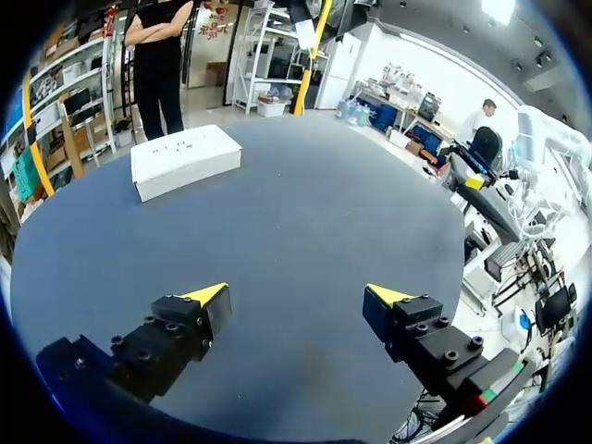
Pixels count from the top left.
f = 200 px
1. Looking at this photo, is the box located at [185, 161] or point [384, 332] farther from where the picture was taken?
(A) point [384, 332]
(B) the box located at [185, 161]
B
2. Which of point [292, 318] and point [220, 79] is at the front, depth-wise?
(A) point [220, 79]
(B) point [292, 318]
B
3. I'd like the distance from the camera to point [342, 87].
(A) 20 ft
(B) 12 ft
(C) 7 ft
B
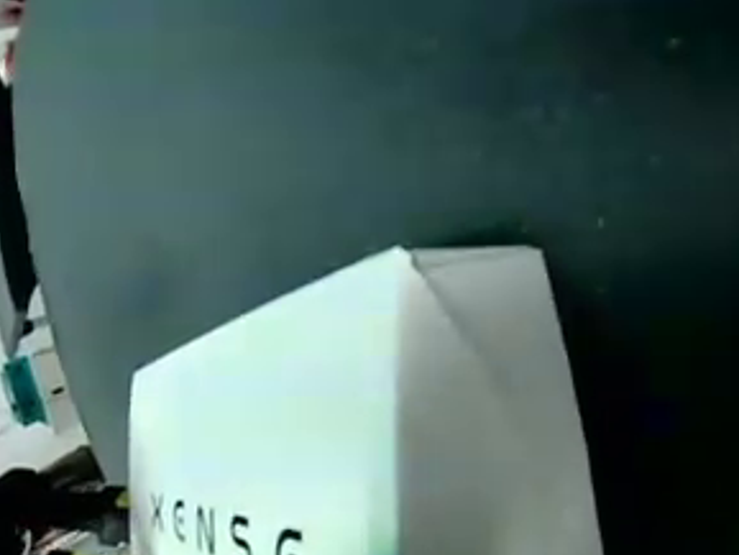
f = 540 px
4. Looking at this photo, is point [318, 262] or point [438, 280] farther from where the picture was taken?
(A) point [318, 262]
(B) point [438, 280]
A
5. Which of point [395, 216] and point [528, 372] is at the front, depth-wise?
(A) point [395, 216]
(B) point [528, 372]
B
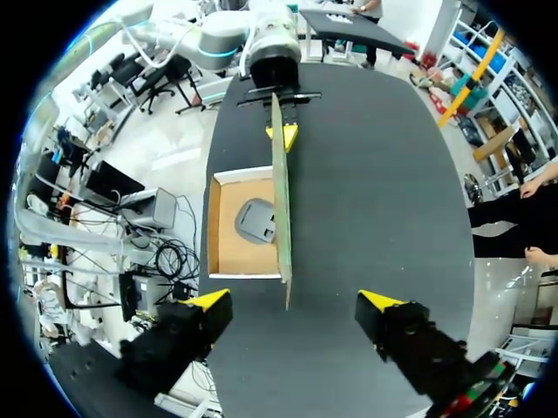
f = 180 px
6. Looking at this photo, is point [397, 328] or the stand located at [254, 219] farther from where the picture was taken?
(A) the stand located at [254, 219]
(B) point [397, 328]
A
7. Which of point [272, 228] and point [146, 201] is at the front, depth-wise?
(A) point [272, 228]
(B) point [146, 201]
A
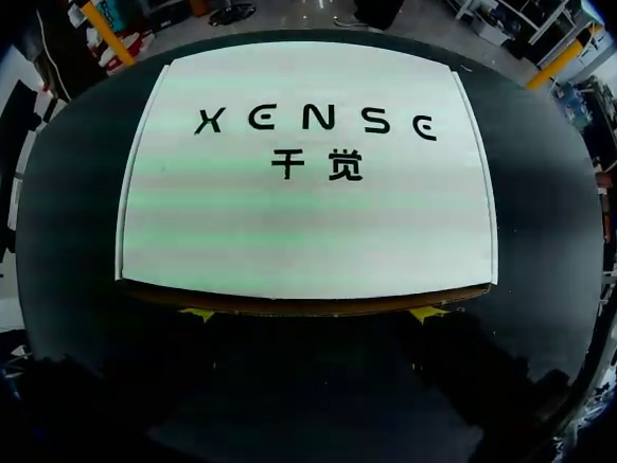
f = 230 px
8. Looking at this photo, is point [388, 377] or point [461, 167] farther from where the picture was taken?
(A) point [388, 377]
(B) point [461, 167]
A
9. Which of the white box located at [309, 206] and point [322, 393] is at the front, depth-wise?
(A) point [322, 393]
(B) the white box located at [309, 206]
B
